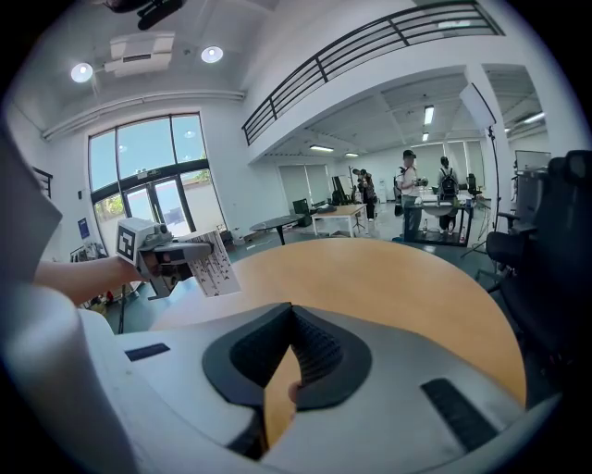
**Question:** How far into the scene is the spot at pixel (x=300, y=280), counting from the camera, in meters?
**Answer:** 0.422

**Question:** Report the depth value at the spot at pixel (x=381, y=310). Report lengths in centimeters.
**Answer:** 24.2

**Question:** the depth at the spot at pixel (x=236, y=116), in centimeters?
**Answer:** 338.5

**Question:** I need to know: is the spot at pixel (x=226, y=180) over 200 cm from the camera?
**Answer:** Yes

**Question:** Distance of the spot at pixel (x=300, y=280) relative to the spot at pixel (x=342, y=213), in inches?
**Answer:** 95.5

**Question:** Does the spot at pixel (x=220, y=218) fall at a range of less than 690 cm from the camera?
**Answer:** Yes

